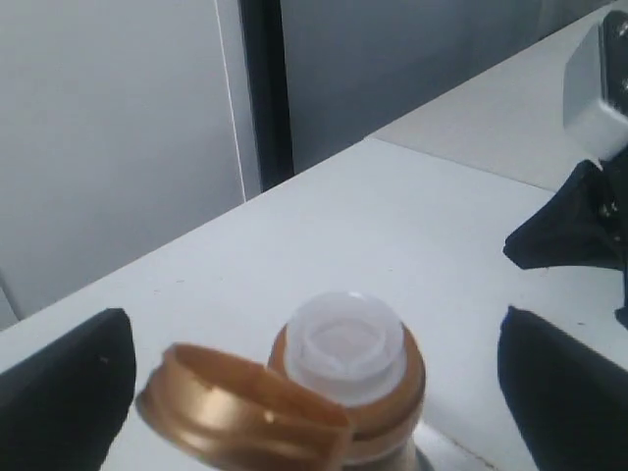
<question>Work out how far pixel (440, 76) is from the camera's viewpoint.</question>
<answer>approximately 145.2 centimetres</answer>
<question>Which one is farther, camera-wise: pixel (161, 451) or pixel (259, 106)?</question>
<answer>pixel (259, 106)</answer>
<question>Taking pixel (575, 269) as the closer one, how much farther is pixel (527, 140)?</question>
<answer>approximately 26.3 centimetres</answer>
<question>Can you estimate how far pixel (259, 106) is from pixel (64, 167)?</question>
<answer>approximately 38.8 centimetres</answer>
<question>For pixel (64, 167) and pixel (596, 289), whose distance to the camera is larger?</question>
<answer>pixel (64, 167)</answer>
<question>How far is pixel (575, 269) away from pixel (527, 140)?</question>
<answer>approximately 32.1 centimetres</answer>
<question>How far off is pixel (161, 451) from pixel (440, 76)?</question>
<answer>approximately 133.5 centimetres</answer>
